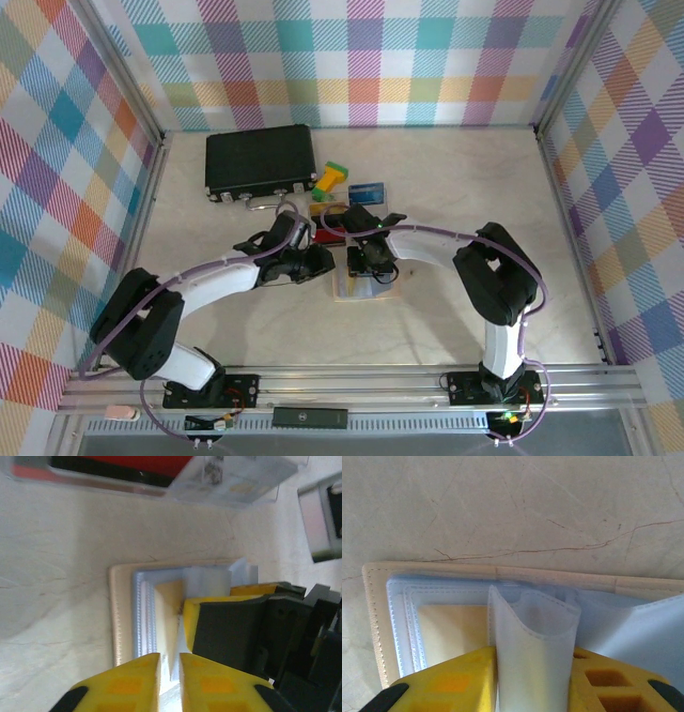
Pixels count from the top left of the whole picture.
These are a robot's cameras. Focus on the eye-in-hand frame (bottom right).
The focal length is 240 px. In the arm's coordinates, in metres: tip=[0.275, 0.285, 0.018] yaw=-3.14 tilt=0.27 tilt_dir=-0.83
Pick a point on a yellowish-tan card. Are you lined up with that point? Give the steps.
Yellowish-tan card: pixel (451, 625)
Where the gripper would land: (526, 658)
Error right in the image ≈ -0.029 m
Error up in the image ≈ 0.014 m
Image right, in the arm's axes = (cos(yaw), sin(yaw)) = (cos(-3.14), sin(-3.14)) = (-1.000, -0.002)
Image up, in the arm's axes = (-sin(yaw), cos(yaw)) = (0.002, -1.000)
Move = error right × image right + error up × image up = -0.029 × (-1.000, -0.002) + 0.014 × (0.002, -1.000) = (0.029, -0.014) m
Goal = tip + move = (0.275, 0.285) + (0.029, -0.014) = (0.304, 0.271) m
Distance to move = √(0.029² + (-0.014)²) = 0.032 m
Lined up (within 0.02 m)? 0.032 ≥ 0.02, so no
